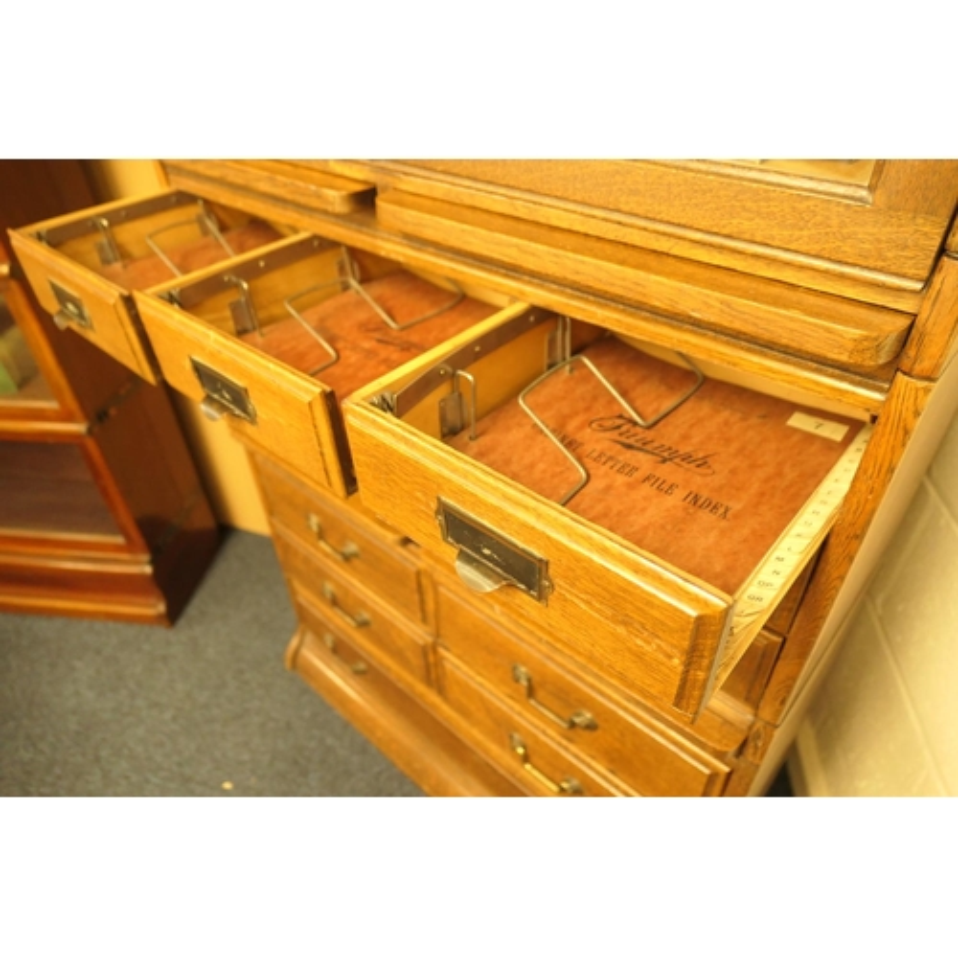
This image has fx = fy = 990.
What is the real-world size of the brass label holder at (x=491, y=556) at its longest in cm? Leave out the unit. 8
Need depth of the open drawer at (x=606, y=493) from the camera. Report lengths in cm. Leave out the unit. 62
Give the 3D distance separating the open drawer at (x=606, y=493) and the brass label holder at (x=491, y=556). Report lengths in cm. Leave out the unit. 9
